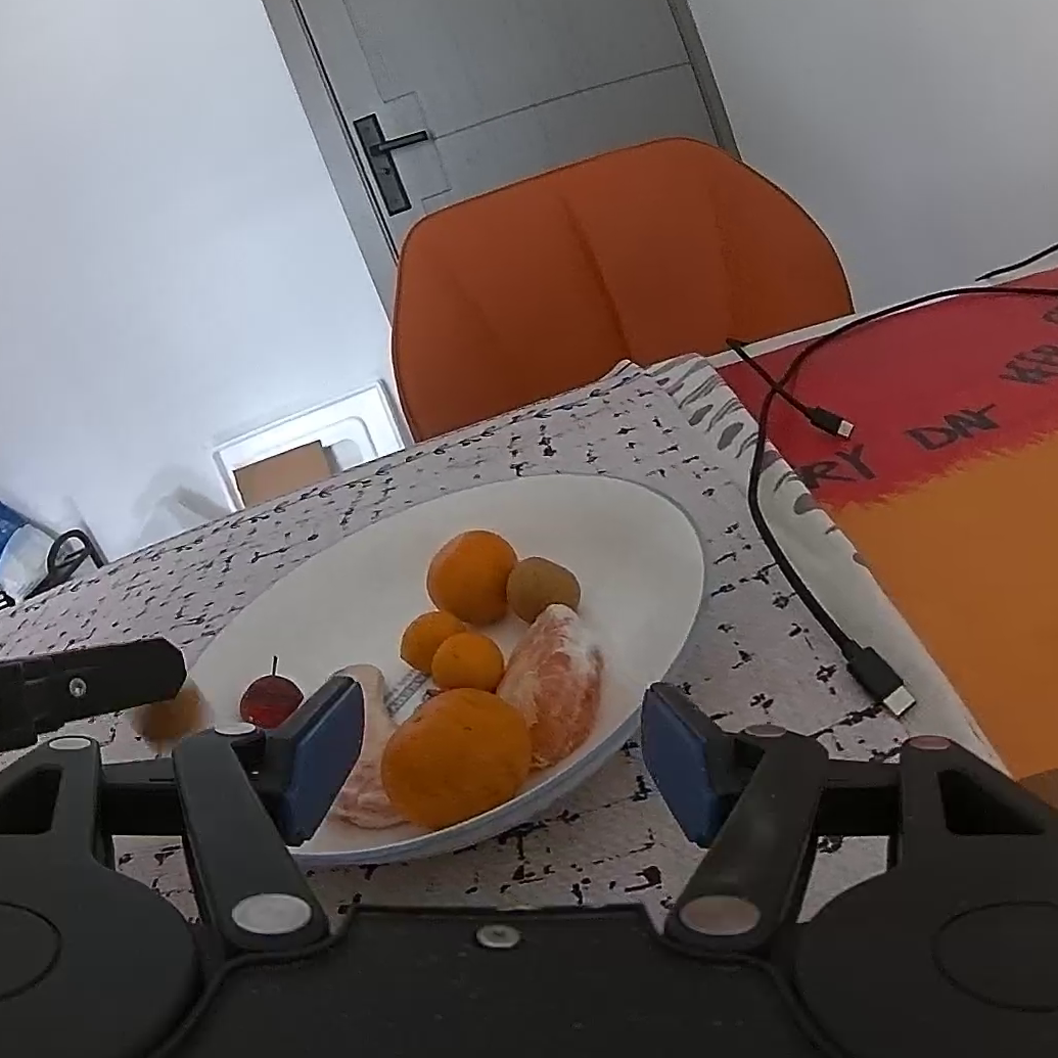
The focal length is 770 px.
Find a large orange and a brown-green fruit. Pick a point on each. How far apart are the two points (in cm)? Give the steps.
Large orange: pixel (467, 572), depth ~ 29.7 cm
Brown-green fruit: pixel (536, 582), depth ~ 28.3 cm
Gap across the image ~ 2.6 cm
Depth gap = 29.7 - 28.3 = 1.4 cm
Distance = sqrt(gap across the image**2 + depth gap**2) = sqrt(2.6**2 + 1.4**2) = 3.0 cm
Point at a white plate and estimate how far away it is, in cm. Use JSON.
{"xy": [342, 610], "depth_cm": 33.0}
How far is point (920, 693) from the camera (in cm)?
19.0
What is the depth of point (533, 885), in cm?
19.2
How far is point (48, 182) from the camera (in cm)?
151.7
